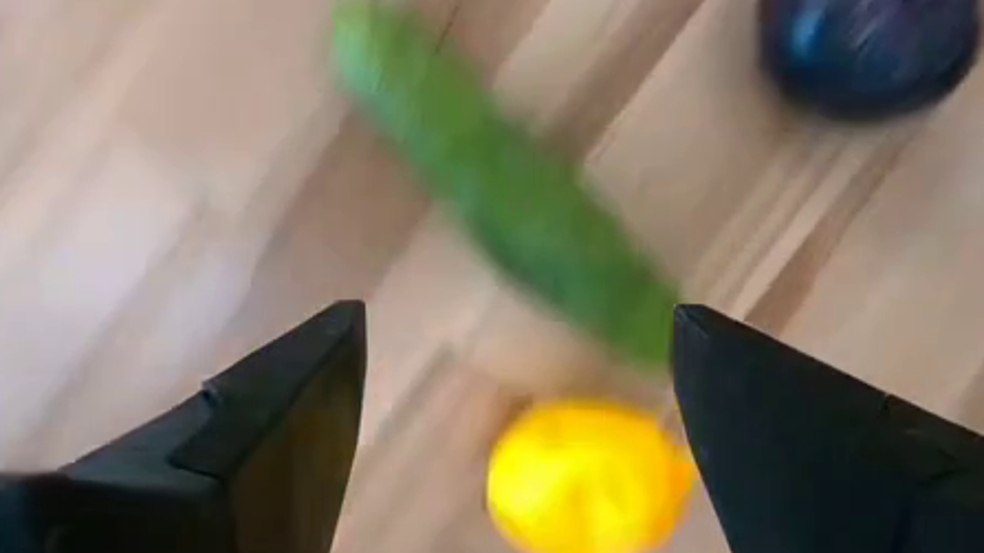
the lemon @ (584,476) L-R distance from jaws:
2.7cm right.
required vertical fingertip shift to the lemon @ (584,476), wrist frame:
10.3cm down.
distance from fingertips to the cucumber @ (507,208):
11.9cm.
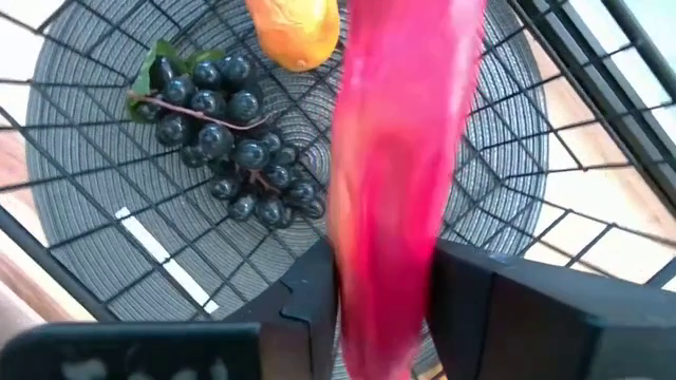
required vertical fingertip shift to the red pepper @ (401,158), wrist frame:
3.5cm up.
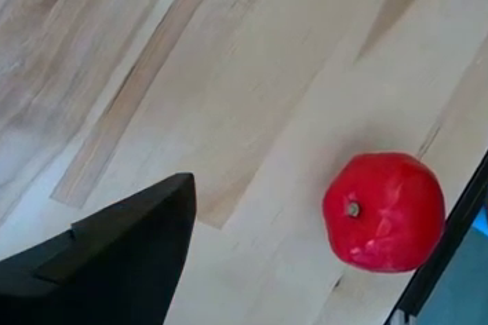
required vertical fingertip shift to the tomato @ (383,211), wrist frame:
6.5cm down.
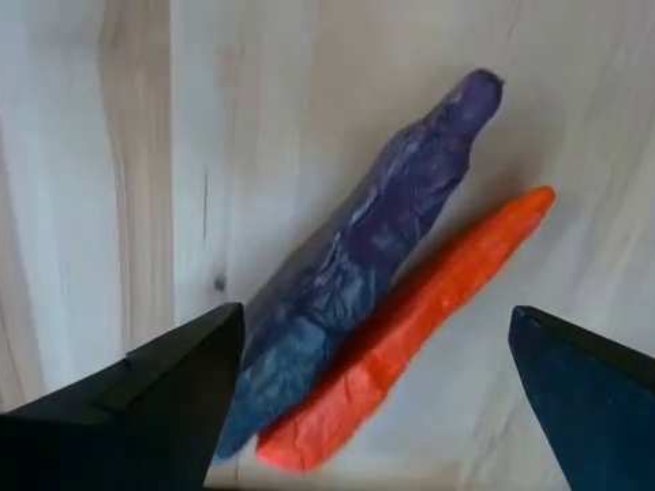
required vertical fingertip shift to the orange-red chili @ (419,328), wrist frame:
2.1cm down.
